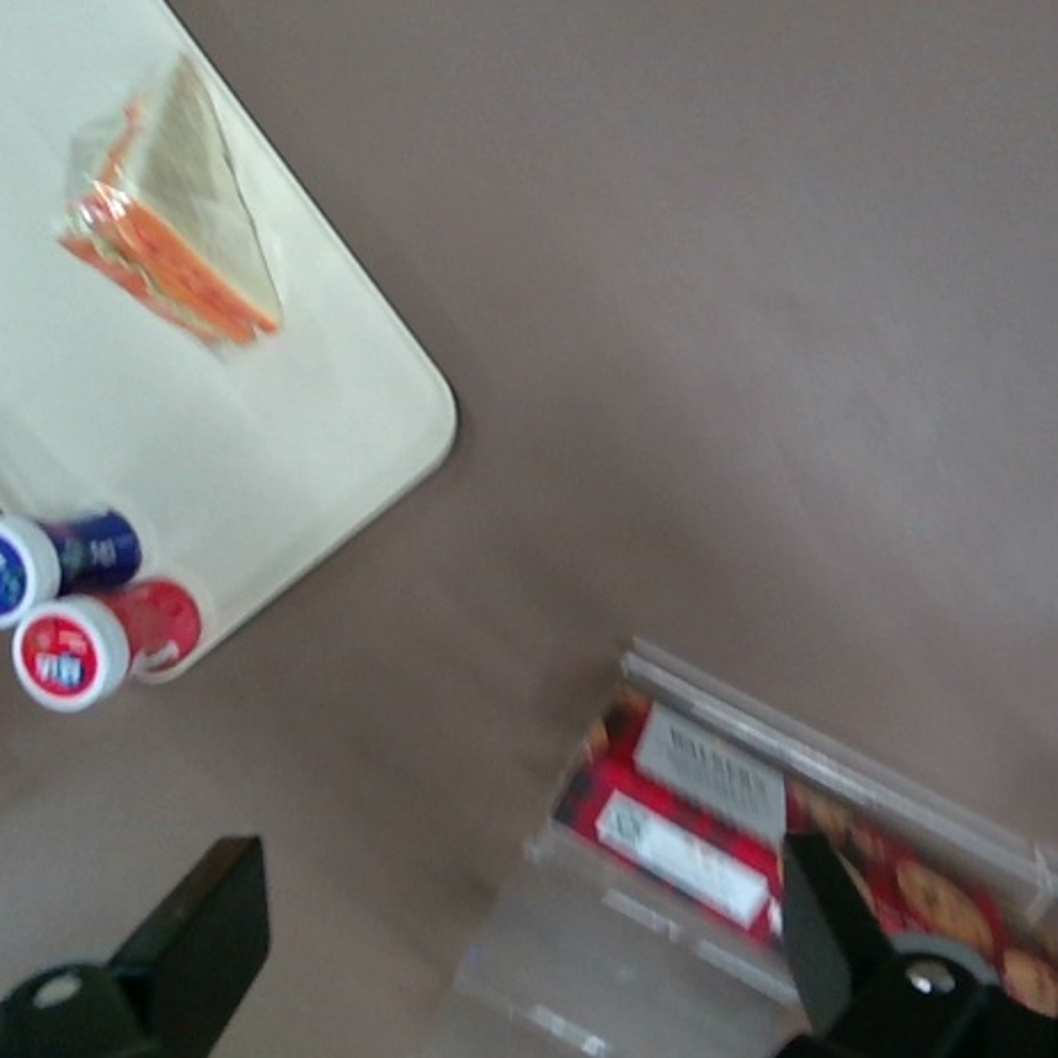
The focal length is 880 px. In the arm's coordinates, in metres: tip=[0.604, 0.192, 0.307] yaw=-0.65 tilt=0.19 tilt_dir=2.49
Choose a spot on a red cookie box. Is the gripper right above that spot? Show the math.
Red cookie box: pixel (704, 826)
Spot straight below the gripper: (688, 564)
Error right in the picture ≈ 0.015 m
Error up in the picture ≈ -0.091 m
Picture right, in the arm's axes = (cos(yaw), sin(yaw)) = (cos(-0.65), sin(-0.65)) = (0.796, -0.605)
Picture up, in the arm's axes = (-sin(yaw), cos(yaw)) = (0.605, 0.796)
Move = error right × picture right + error up × picture up = 0.015 × (0.796, -0.605) + (-0.091) × (0.605, 0.796) = (-0.043, -0.082) m
Goal = tip + move = (0.604, 0.192) + (-0.043, -0.082) = (0.561, 0.110) m
Length of the move = √((-0.043)² + (-0.082)²) = 0.093 m
Lined up (within 0.02 m)? 0.093 ≥ 0.02, so no
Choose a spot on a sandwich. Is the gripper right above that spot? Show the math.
Sandwich: pixel (174, 209)
Spot straight below the gripper: (688, 564)
Error right in the picture ≈ -0.228 m
Error up in the picture ≈ 0.178 m
Picture right, in the arm's axes = (cos(yaw), sin(yaw)) = (cos(-0.65), sin(-0.65)) = (0.796, -0.605)
Picture up, in the arm's axes = (-sin(yaw), cos(yaw)) = (0.605, 0.796)
Move = error right × picture right + error up × picture up = -0.228 × (0.796, -0.605) + 0.178 × (0.605, 0.796) = (-0.074, 0.280) m
Goal = tip + move = (0.604, 0.192) + (-0.074, 0.280) = (0.530, 0.472) m
Length of the move = √((-0.074)² + 0.280²) = 0.290 m
Lined up (within 0.02 m)? 0.290 ≥ 0.02, so no
